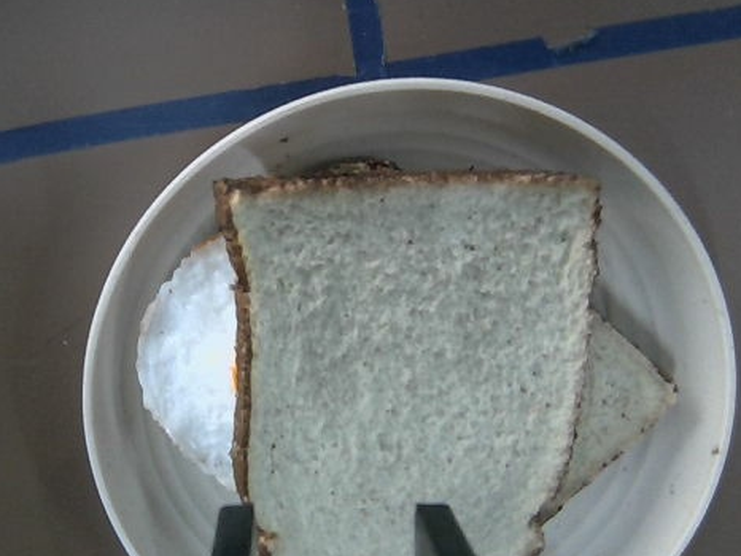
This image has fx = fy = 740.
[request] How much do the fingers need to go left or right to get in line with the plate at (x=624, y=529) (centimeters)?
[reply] 10.3 centimetres right
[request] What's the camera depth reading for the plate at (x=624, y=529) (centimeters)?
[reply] Approx. 24.5 centimetres
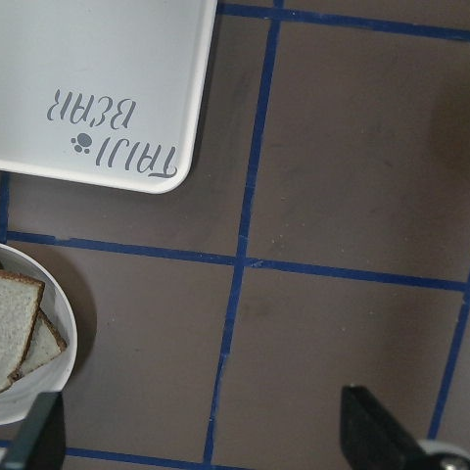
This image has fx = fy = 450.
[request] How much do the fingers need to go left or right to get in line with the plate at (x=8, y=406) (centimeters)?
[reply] 18.4 centimetres left
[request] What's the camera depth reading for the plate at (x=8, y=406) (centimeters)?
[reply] Approx. 48.9 centimetres
